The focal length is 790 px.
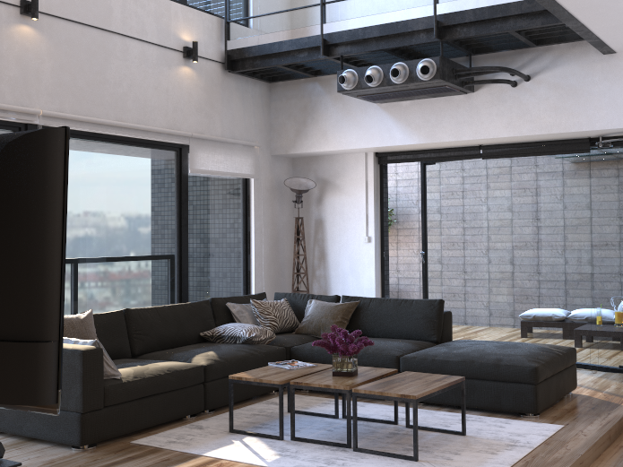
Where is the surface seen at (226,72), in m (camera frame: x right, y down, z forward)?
(-0.82, -1.55, 7.61)

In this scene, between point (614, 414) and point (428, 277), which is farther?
point (428, 277)

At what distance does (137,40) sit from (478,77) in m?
2.96

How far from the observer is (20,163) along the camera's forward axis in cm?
212

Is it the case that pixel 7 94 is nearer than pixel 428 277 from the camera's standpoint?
Yes

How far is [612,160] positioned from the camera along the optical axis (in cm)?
693

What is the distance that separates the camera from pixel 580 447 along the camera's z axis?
4.51m

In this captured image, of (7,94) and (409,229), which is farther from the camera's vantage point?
(409,229)

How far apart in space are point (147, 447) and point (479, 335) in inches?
170

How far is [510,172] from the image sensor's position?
776 centimetres

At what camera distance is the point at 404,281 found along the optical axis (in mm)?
11354

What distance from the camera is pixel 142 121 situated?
263 inches

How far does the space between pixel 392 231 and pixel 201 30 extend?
16.6ft

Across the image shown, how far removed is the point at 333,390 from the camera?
461 centimetres

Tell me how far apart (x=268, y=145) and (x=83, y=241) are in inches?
99.3

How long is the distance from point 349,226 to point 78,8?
3.41m

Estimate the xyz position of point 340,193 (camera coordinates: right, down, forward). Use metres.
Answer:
(0.30, -0.42, 8.20)

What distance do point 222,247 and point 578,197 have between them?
336cm

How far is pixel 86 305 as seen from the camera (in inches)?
247

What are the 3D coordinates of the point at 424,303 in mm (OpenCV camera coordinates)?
(921, 568, 6476)

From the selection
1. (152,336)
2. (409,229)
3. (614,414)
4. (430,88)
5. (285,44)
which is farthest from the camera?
(409,229)

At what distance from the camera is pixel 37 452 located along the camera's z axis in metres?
4.63

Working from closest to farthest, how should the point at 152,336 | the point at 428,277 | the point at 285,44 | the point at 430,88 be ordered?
the point at 152,336
the point at 430,88
the point at 285,44
the point at 428,277
